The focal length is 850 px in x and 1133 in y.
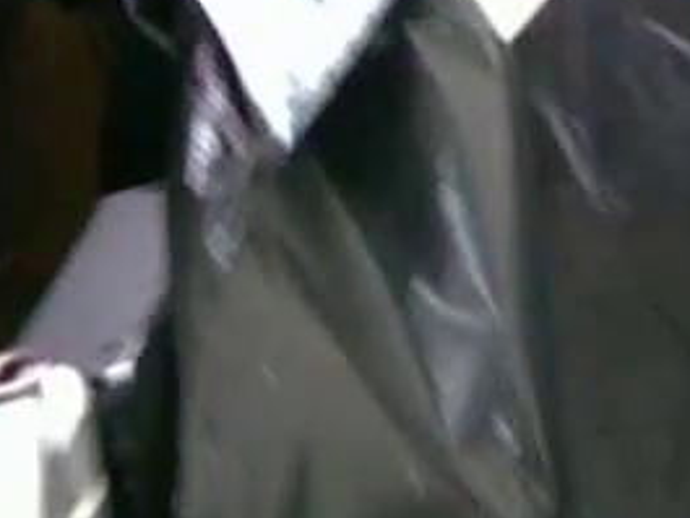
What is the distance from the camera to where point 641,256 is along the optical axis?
0.350 m

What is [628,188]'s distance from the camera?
35.7 cm

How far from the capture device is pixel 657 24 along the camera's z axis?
13.93 inches

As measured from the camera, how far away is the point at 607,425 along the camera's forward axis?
1.163 ft

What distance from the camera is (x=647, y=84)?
35.5 centimetres

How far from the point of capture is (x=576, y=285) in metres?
0.369
